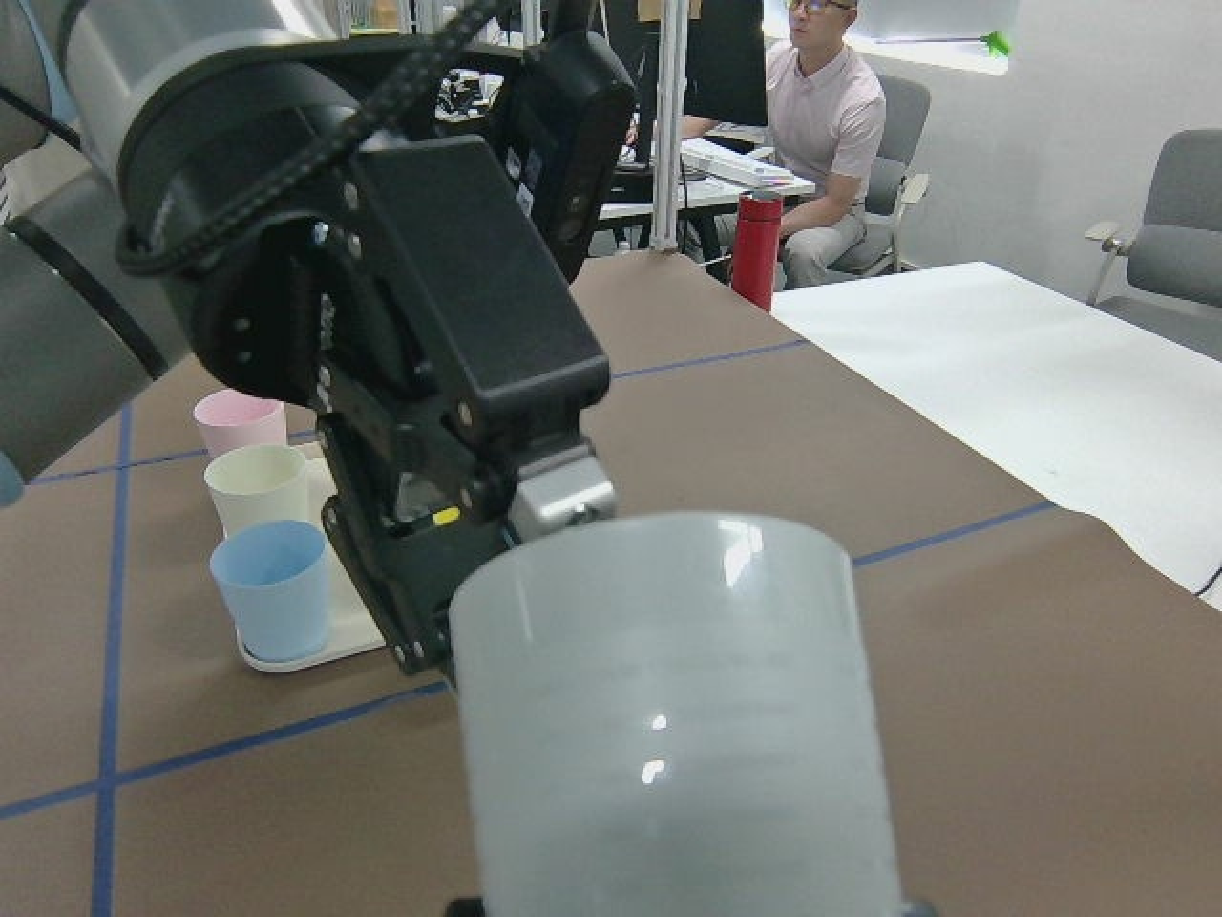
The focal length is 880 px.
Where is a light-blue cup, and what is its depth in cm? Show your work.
Location: (270, 572)
Edge pixels: (266, 525), (275, 662)
Apparent span = √((275 − 266)² + (662 − 525)²) = 137 px
True span ≈ 9.8 cm
Depth = focal length × true span ÷ apparent span = 880 × 9.8 ÷ 137 = 62.9 cm
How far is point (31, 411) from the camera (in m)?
0.320
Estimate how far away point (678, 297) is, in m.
1.275
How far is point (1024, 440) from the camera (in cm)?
113.6
